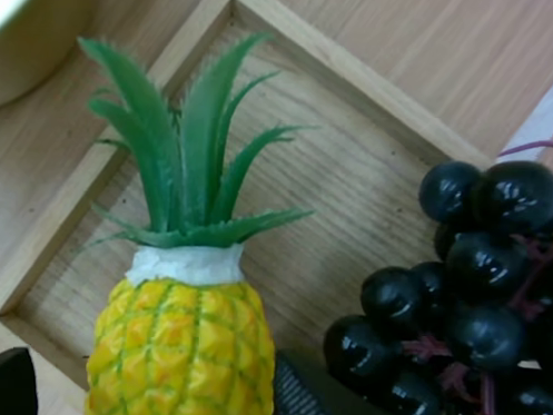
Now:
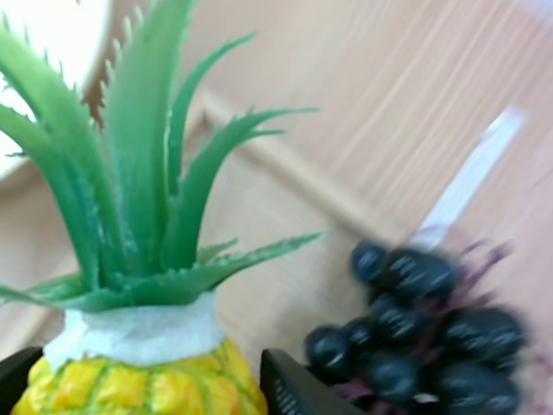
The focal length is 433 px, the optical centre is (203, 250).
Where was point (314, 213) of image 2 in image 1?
[370, 132]
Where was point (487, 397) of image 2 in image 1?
out of view
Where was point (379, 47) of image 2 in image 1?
out of view
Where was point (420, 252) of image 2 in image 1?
[526, 171]
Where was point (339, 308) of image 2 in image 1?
[400, 251]
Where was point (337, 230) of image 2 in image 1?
[396, 154]
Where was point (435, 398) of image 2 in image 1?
[538, 365]
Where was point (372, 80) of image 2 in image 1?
out of view
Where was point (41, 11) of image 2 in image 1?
out of view
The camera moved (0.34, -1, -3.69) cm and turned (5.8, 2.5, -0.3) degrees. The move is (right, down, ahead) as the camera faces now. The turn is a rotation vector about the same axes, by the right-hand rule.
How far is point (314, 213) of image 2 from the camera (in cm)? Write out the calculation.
In image 1: (370, 132)
Lens distortion: small
Without the rotation = (370, 132) rotated by (-5.8, -2.5, 0.3) degrees = (346, 180)
Parallax in y = 180 - 213 = -33 px
Pixels from centre = 180 - 250 = -70 px
Depth = (focal length * move down - pixels from centre * move ahead) / parallax = (433 * (-1) - (-70) * (-3.69)) / (-33) = (-433 - 258.3) / (-33) = -691.3 / (-33) = 20.9 cm
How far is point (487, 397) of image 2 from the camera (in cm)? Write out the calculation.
In image 1: out of view, so can't triangulate
Depth by eye ~ 14.7 cm
